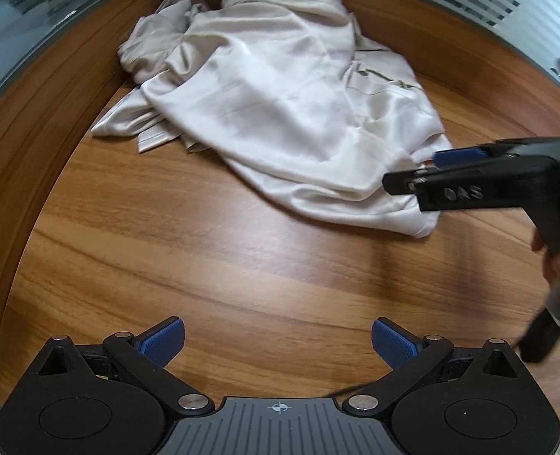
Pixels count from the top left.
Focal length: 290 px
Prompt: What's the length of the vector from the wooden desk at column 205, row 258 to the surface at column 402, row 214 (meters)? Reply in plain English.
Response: Close to 0.183 meters.

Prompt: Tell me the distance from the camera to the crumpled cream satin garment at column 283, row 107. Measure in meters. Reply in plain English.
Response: It's about 0.279 meters away.

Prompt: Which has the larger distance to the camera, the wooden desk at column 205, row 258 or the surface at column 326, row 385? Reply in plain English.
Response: My answer is the wooden desk at column 205, row 258.

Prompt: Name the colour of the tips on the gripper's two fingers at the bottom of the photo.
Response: The tips of the gripper's fingers are blue.

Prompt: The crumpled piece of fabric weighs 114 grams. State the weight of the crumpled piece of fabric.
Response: The crumpled piece of fabric weighs 114 grams.

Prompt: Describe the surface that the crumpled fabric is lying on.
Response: The fabric is lying on a brown wooden surface with visible grain.

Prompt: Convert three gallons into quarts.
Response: Three gallons is equal to 12 quarts.

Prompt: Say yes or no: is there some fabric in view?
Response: Yes, there is.

